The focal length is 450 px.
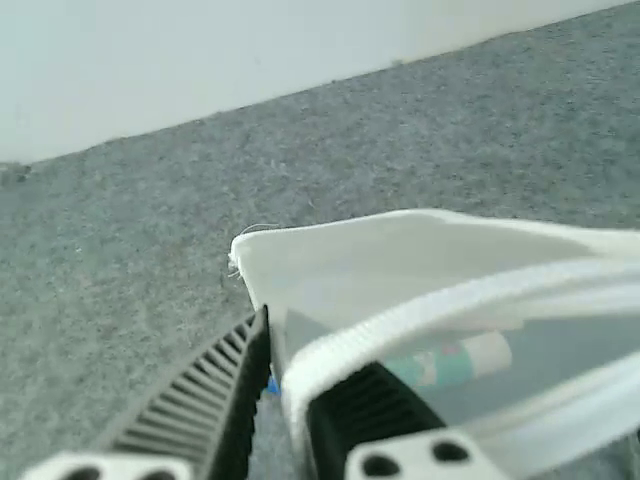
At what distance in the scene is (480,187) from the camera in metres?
0.285

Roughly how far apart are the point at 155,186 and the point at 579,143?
0.971 ft

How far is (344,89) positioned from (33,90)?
0.293 metres

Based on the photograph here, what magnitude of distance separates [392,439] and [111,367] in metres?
0.216

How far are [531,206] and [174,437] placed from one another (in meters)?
0.249

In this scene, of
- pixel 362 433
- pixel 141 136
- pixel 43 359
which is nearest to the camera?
pixel 362 433

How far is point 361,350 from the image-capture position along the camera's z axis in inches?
4.01

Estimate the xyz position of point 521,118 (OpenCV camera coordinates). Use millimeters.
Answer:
(142, -88, 317)

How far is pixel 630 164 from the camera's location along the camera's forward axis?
0.275m

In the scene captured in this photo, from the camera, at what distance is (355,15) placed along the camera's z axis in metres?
0.416

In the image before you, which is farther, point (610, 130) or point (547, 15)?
point (547, 15)

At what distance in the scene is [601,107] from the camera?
0.310 metres

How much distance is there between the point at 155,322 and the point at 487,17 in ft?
1.293

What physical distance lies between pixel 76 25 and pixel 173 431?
42.2cm

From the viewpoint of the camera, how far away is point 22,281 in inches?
11.91

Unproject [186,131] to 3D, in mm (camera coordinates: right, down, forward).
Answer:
(-111, -94, 378)

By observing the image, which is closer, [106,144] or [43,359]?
[43,359]

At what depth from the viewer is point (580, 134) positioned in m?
0.298

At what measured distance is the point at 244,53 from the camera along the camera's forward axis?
42.6 centimetres

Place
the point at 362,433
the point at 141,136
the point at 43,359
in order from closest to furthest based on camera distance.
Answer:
1. the point at 362,433
2. the point at 43,359
3. the point at 141,136

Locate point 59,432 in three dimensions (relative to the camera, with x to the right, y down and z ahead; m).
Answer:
(-0.134, 0.097, 0.234)

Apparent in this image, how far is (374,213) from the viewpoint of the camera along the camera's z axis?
0.946 ft

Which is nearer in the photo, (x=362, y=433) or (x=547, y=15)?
(x=362, y=433)
